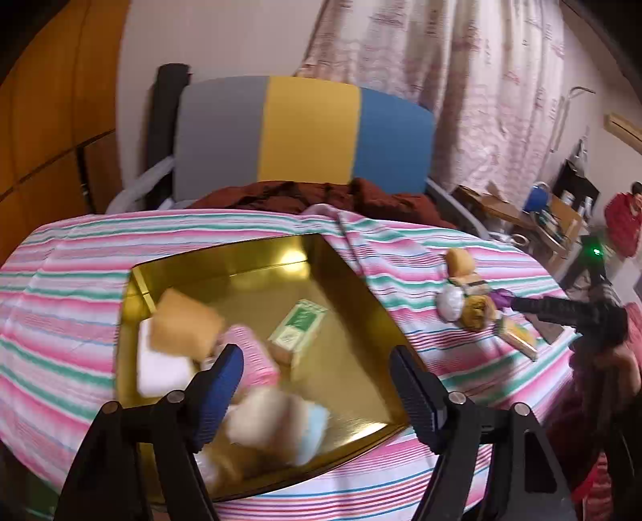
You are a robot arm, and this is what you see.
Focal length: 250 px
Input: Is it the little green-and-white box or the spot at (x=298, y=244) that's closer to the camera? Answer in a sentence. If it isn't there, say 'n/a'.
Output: For the little green-and-white box versus the spot at (x=298, y=244), closer to the camera is the little green-and-white box.
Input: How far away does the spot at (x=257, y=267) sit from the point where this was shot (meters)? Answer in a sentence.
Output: From the viewpoint of this photo, the spot at (x=257, y=267) is 0.349m away.
